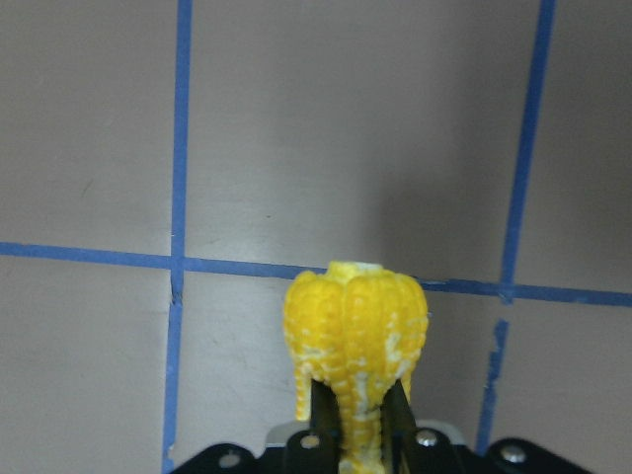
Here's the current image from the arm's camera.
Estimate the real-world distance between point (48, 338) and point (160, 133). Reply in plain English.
The 3D distance between point (48, 338) and point (160, 133) comes to 0.180 m.
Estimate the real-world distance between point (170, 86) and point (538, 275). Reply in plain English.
The 3D distance between point (170, 86) and point (538, 275) comes to 0.288 m.
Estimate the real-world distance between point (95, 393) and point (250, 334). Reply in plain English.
The 3D distance between point (95, 393) and point (250, 334) comes to 0.133 m.
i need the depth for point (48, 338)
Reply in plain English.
The distance between the lens and point (48, 338) is 0.350 m.
